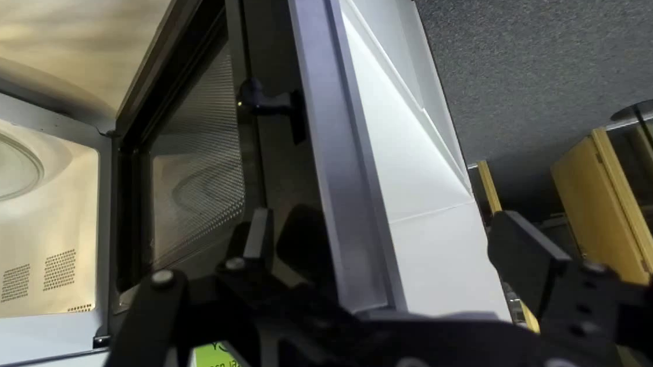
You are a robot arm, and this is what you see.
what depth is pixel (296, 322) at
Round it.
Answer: Around 0.1 metres
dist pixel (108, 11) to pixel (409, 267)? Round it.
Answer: Around 1.2 metres
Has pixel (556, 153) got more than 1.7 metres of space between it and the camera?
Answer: Yes
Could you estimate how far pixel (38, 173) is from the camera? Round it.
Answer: Around 0.4 metres
